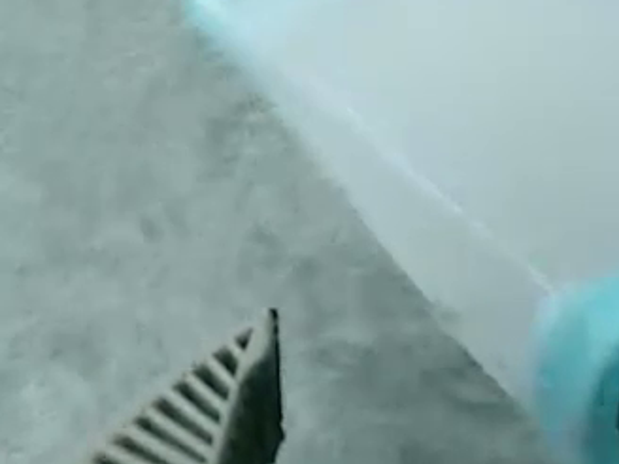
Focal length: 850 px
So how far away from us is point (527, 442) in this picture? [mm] approximately 197 millimetres
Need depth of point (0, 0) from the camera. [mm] approximately 295 millimetres
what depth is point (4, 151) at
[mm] approximately 268 millimetres
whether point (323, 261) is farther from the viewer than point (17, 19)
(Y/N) N
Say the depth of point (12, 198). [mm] approximately 260 millimetres
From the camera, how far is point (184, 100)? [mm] approximately 260 millimetres
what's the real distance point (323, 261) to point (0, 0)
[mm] approximately 153 millimetres
